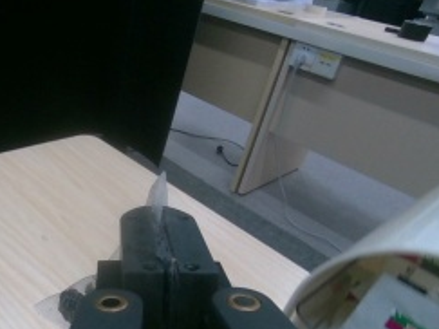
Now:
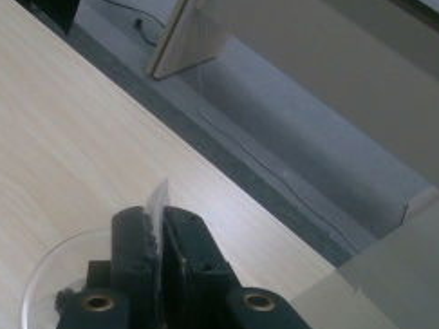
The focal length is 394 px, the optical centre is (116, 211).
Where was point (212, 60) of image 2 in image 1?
[294, 172]
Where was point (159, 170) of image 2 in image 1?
[230, 255]
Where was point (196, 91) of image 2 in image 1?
[281, 201]
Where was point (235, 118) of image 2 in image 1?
[326, 222]
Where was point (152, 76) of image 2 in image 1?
[237, 193]
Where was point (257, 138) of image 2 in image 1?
[353, 240]
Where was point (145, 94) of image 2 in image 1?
[232, 209]
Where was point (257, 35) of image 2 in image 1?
[331, 146]
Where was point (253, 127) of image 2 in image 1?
[347, 230]
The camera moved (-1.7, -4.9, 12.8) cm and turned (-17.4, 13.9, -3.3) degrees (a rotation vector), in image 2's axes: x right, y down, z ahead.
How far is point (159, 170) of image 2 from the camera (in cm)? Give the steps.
In image 1: (230, 255)
Lens distortion: small
Corrected for the turn = (230, 255) rotated by (17.4, -13.9, 3.3) degrees = (132, 138)
Parallax in y = 138 - 170 = -32 px
Pixels from centre = 138 - 211 = -73 px
Depth = (focal length × move down - pixels from centre × move ahead) / parallax = (394 × (-4.9) - (-73) × 12.8) / (-32) = (-1930.6 - (-934.4)) / (-32) = -996.2 / (-32) = 31.1 cm
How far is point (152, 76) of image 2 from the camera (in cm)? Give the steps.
In image 1: (237, 193)
Lens distortion: small
Corrected for the turn = (237, 193) rotated by (17.4, -13.9, 3.3) degrees = (146, 75)
Parallax in x = 146 - 152 = -6 px, too small to triangulate
Depth by eye ≈ 157.7 cm
